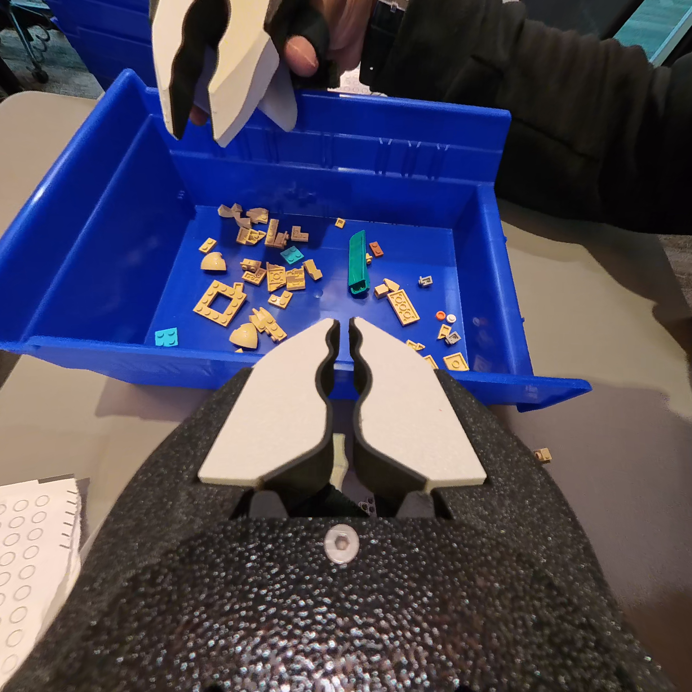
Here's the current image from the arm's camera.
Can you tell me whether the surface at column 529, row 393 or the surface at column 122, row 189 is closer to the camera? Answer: the surface at column 529, row 393
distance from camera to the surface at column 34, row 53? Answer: 177.8 centimeters
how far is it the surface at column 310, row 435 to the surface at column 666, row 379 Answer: 33.4 centimeters
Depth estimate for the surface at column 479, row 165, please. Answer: 24.2 centimeters
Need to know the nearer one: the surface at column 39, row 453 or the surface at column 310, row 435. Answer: the surface at column 310, row 435
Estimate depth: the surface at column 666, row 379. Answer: 24.9 centimeters
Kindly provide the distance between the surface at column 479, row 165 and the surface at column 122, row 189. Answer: 27.4 centimeters
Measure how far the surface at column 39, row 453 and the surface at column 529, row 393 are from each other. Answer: 30.4 centimeters
